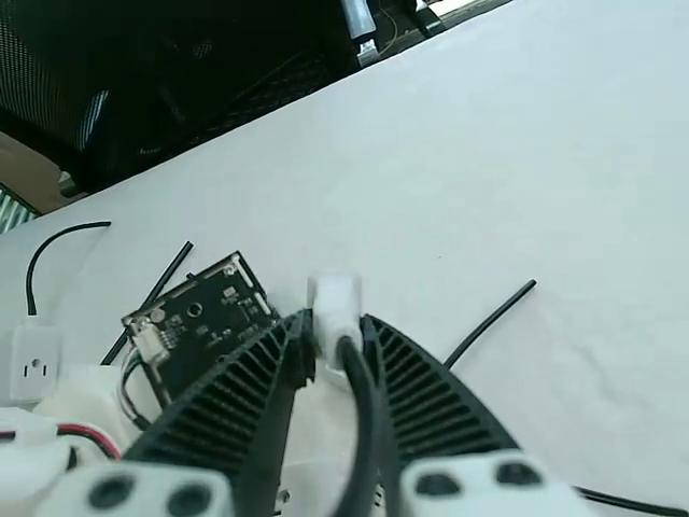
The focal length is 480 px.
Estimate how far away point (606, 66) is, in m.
0.33
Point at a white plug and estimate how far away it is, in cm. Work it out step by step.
Position in the image: (29, 349)
Endpoints: (30, 316), (30, 402)
Span in pixels = 402 - 316 = 86 px
Real span ~ 5.6 cm
Depth = focal length * real span / span in pixels = 480 * 5.6 / 86 = 31.3 cm
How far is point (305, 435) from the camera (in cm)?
24.8
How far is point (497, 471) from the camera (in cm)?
7.7
